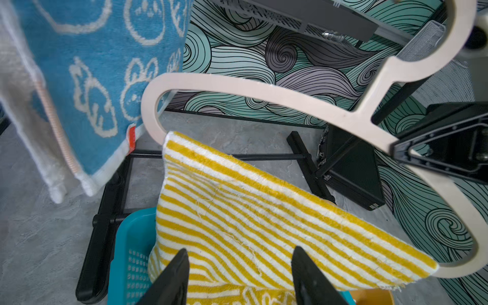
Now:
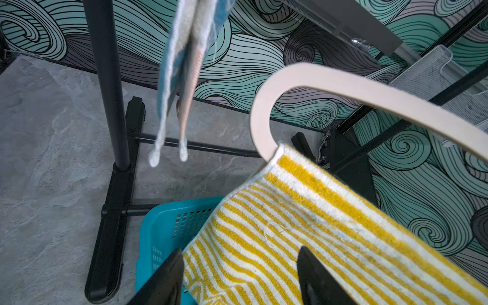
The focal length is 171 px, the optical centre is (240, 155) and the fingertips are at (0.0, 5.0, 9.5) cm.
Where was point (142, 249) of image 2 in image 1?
[117, 251]
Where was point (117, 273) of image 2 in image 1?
[104, 276]
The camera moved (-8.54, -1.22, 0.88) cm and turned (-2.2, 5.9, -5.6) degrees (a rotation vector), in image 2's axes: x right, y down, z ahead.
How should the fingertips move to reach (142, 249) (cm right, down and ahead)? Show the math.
Match in image 1: (117, 251)
Lens distortion: small
With the camera's turn undone = (117, 251) rotated by (2.2, -5.9, 5.6) degrees = (82, 236)
Shift in x = 82 - 142 = -60 px
Pixels from centre = 82 - 240 = -158 px
Depth = (focal length × move right - pixels from centre × move ahead) / shift = (171 × (-8.54) - (-158) × 0.88) / (-60) = (-1460.34 - (-139.04)) / (-60) = -1321.3 / (-60) = 22.0 cm
Right of the camera ≈ -12.6 cm
Down from the camera ≈ 11.3 cm
Offset = (right, down, depth) - fingertips = (-12.6, 11.3, 22.0) - (0.0, 5.0, 9.5) = (-12.6, 6.3, 12.5) cm
Between the fingers? no
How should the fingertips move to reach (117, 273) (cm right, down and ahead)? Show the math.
Match in image 1: (104, 276)
Lens distortion: small
With the camera's turn undone = (104, 276) rotated by (2.2, -5.9, 5.6) degrees = (65, 262)
Shift in x = 65 - 117 = -52 px
Pixels from centre = 65 - 240 = -175 px
Depth = (focal length × move right - pixels from centre × move ahead) / shift = (171 × (-8.54) - (-175) × 0.88) / (-52) = (-1460.34 - (-154)) / (-52) = -1306.34 / (-52) = 25.1 cm
Right of the camera ≈ -18.2 cm
Down from the camera ≈ 16.2 cm
Offset = (right, down, depth) - fingertips = (-18.2, 16.2, 25.1) - (0.0, 5.0, 9.5) = (-18.2, 11.2, 15.6) cm
Between the fingers? no
